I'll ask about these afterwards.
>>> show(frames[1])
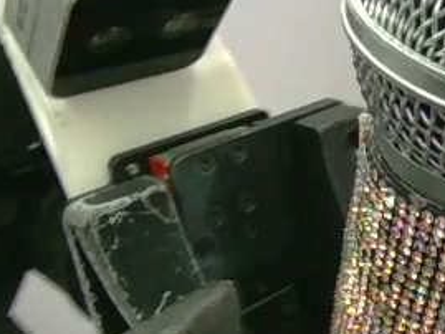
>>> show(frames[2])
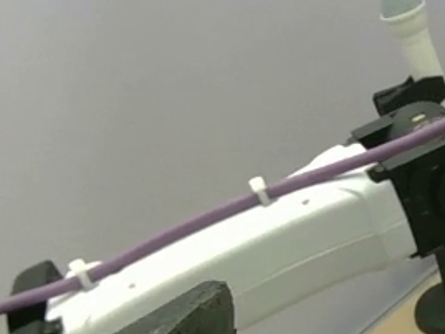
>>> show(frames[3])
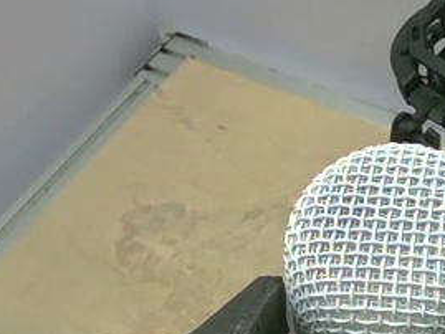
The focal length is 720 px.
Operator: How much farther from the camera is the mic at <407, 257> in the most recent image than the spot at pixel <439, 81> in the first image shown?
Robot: 2.1 centimeters
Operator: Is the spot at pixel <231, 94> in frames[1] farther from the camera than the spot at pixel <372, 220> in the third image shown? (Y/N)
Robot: Y
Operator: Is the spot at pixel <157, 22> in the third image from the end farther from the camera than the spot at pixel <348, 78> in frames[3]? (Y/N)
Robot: N
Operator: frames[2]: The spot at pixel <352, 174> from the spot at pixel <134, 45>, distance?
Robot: 47.5 centimeters
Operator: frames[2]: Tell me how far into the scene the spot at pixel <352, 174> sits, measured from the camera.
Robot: 36.1 centimeters
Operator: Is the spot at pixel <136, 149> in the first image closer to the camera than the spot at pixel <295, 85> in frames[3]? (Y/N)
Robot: Y
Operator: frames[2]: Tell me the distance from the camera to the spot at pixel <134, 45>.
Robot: 79.3 centimeters
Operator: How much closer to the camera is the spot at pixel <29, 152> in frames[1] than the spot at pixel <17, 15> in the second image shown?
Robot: 49.2 centimeters
